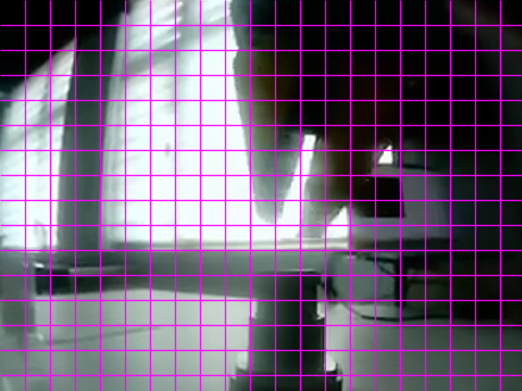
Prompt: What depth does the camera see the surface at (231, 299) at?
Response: 1065 millimeters

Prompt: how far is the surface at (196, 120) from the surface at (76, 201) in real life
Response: 1165 millimeters

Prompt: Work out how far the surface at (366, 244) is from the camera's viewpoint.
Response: 979 millimeters

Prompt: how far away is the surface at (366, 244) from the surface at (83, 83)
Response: 2522 millimeters

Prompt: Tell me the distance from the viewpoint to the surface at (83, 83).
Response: 2676 millimeters

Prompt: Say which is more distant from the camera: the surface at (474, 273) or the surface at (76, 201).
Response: the surface at (76, 201)

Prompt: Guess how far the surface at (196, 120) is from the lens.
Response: 1948 millimeters

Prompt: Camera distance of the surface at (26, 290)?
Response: 204 millimeters

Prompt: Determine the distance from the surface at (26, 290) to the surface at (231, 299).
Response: 894 millimeters

